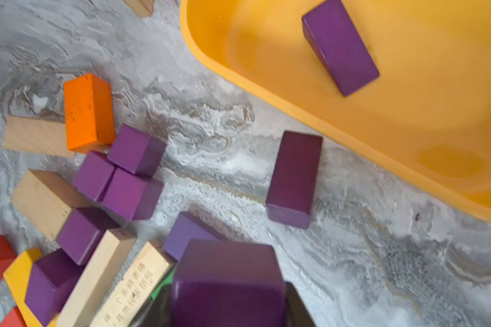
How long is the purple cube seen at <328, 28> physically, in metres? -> 0.063 m
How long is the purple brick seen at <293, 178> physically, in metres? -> 0.062 m
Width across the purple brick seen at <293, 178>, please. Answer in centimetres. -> 3.0 cm
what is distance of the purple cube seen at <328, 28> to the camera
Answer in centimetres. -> 22.6 cm
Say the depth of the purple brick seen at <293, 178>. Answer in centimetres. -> 21.7 cm
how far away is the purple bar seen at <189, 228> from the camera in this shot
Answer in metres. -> 0.230 m
